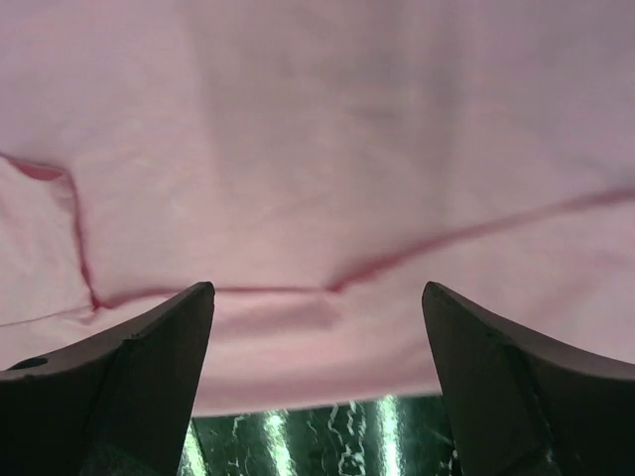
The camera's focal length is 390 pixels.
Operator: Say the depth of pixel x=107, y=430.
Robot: around 7.6 cm
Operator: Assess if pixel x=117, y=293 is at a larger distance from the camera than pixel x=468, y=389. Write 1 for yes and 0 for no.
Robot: 1
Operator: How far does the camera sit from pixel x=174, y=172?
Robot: around 25.0 cm
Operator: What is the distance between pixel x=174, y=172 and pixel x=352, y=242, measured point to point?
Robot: around 12.5 cm
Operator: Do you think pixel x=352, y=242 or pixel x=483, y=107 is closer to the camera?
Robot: pixel x=483, y=107
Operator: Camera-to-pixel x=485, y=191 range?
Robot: around 23.9 cm
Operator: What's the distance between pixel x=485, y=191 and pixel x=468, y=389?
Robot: around 16.5 cm
